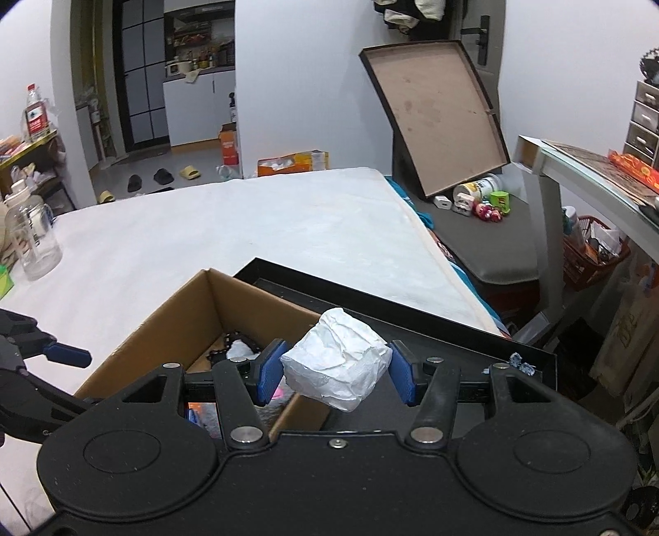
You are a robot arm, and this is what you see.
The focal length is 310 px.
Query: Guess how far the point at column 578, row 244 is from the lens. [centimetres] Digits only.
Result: 43.6
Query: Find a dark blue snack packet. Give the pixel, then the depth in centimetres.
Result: Not in frame.
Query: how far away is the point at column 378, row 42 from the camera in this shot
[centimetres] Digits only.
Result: 129.3
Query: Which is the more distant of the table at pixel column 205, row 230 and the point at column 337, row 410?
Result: table at pixel column 205, row 230
